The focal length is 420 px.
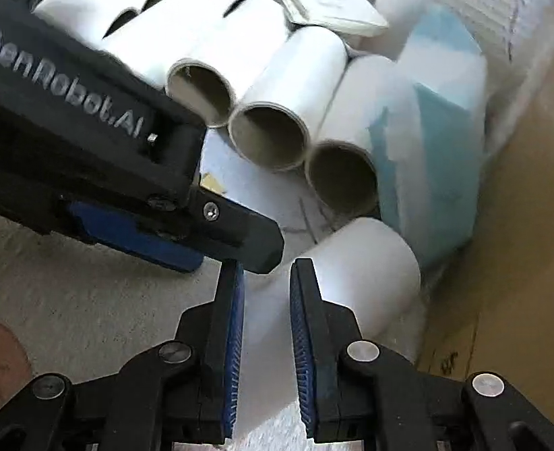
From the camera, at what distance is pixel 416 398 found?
2.76 inches

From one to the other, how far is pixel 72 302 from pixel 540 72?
0.714 feet

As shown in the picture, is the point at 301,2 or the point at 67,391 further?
the point at 301,2

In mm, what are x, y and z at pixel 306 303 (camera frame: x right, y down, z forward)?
(7, 19, 102)

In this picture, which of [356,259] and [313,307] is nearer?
[313,307]

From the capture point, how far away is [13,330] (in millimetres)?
136

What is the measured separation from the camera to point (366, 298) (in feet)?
0.511

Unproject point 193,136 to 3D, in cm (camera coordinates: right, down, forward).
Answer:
(-1.7, -1.8, 8.2)

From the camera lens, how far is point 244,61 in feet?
0.687

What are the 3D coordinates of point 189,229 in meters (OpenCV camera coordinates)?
(-0.024, 0.001, 0.113)

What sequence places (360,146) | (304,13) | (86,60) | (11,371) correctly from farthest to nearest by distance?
(304,13) → (360,146) → (11,371) → (86,60)

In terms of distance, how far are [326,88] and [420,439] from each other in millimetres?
185

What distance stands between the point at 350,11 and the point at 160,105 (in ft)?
0.759

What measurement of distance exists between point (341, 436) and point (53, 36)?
0.299ft

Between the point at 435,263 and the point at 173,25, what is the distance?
18.8 centimetres

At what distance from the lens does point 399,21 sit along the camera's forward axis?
26.2cm

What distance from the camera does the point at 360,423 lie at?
0.242 ft

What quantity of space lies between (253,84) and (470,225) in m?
0.126

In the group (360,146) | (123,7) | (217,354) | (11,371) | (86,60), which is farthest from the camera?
(123,7)

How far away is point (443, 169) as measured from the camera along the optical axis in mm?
150

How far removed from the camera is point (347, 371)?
0.081m

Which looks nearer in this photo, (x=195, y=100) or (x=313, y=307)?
(x=313, y=307)

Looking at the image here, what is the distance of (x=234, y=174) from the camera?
0.208 metres
